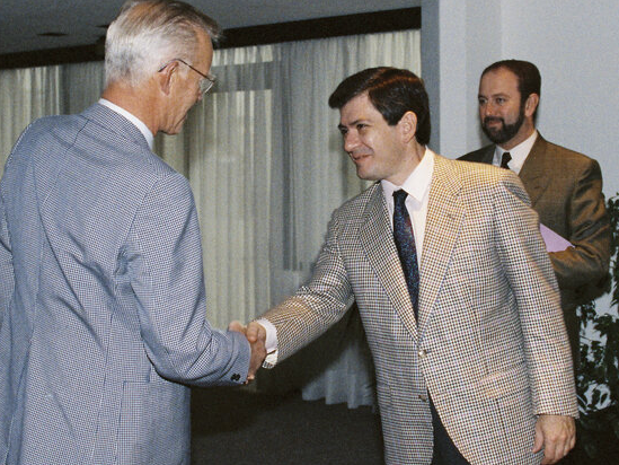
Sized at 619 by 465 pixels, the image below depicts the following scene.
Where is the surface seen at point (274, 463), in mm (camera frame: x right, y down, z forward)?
(-217, 1430, 5646)

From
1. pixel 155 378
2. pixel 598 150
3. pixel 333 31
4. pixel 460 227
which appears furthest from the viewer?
pixel 333 31

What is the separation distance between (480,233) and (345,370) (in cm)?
473

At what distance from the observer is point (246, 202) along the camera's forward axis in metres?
7.75

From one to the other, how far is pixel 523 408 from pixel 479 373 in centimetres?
18

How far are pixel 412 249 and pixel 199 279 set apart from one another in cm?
81

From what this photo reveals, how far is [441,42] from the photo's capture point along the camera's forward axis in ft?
18.3

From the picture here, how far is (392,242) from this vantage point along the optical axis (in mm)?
2632

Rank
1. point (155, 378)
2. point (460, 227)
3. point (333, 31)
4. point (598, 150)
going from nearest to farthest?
point (155, 378)
point (460, 227)
point (598, 150)
point (333, 31)

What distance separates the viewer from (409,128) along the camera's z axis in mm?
2669

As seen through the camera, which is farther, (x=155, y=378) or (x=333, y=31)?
(x=333, y=31)

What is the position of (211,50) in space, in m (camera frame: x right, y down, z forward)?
(-0.25, -0.46, 2.32)

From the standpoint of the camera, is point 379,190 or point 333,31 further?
point 333,31

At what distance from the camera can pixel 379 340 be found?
2636 millimetres

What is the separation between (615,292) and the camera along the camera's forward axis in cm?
477

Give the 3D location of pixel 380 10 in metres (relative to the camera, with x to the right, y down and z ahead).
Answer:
(0.51, -1.60, 6.65)

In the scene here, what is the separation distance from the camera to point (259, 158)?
764cm

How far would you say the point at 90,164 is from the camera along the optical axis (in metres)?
2.02

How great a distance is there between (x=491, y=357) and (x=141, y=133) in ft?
3.70

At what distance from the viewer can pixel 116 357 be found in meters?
1.97

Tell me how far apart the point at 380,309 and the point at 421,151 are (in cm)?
49

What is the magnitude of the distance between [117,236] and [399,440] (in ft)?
3.64
